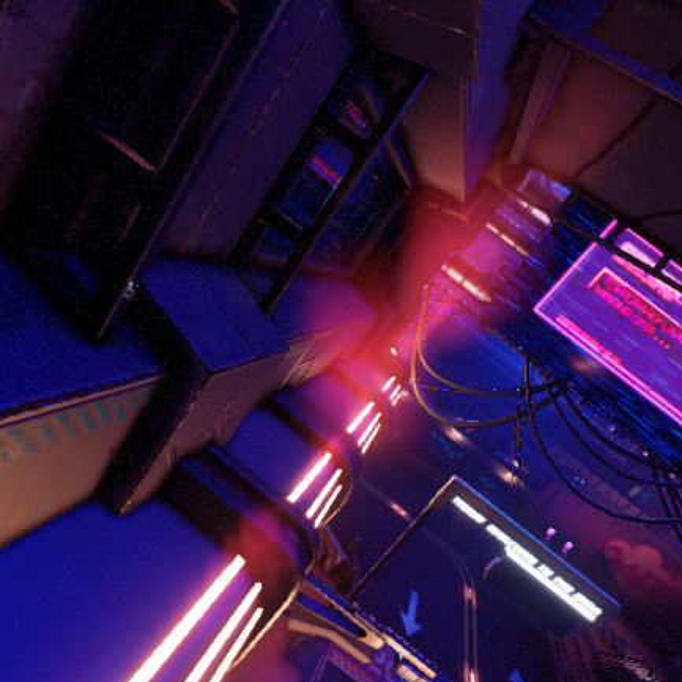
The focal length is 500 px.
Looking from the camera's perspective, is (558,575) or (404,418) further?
(404,418)

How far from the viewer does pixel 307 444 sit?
363 centimetres

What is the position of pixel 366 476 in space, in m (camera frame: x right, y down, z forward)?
(1.46, 7.74, 27.67)

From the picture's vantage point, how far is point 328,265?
5.13 metres

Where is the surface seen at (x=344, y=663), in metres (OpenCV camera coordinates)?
(0.10, 10.21, 14.76)

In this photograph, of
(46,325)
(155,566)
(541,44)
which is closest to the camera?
(46,325)

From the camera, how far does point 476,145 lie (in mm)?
4326

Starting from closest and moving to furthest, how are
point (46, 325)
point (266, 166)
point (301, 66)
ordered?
point (46, 325), point (301, 66), point (266, 166)

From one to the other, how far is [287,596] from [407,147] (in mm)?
3906

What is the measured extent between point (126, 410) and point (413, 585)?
2225 centimetres

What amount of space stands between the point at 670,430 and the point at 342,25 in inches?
503

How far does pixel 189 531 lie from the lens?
218 cm

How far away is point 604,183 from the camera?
5.27 metres

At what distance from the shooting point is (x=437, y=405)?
36.1m

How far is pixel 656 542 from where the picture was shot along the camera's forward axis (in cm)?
3257

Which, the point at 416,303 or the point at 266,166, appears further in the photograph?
the point at 416,303

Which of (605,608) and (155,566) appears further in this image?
(605,608)

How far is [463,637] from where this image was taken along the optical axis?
779 inches

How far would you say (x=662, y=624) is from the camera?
108 ft

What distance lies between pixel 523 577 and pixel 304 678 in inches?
257

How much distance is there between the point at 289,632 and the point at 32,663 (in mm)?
15244

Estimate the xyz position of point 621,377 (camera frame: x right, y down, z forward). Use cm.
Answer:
(674, 91, 1174)

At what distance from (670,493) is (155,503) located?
15.2m
